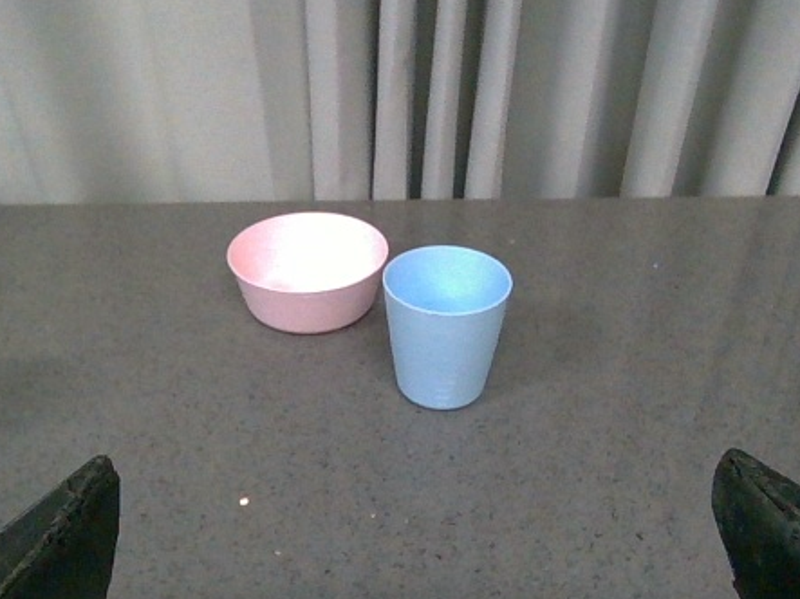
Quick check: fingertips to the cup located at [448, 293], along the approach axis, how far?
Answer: 33.3 cm
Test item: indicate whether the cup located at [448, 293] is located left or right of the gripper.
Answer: right
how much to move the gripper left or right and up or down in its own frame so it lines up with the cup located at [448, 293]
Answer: right 5.2 cm and down 15.3 cm
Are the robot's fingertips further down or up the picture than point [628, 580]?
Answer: up
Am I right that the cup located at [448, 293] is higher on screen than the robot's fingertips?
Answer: yes
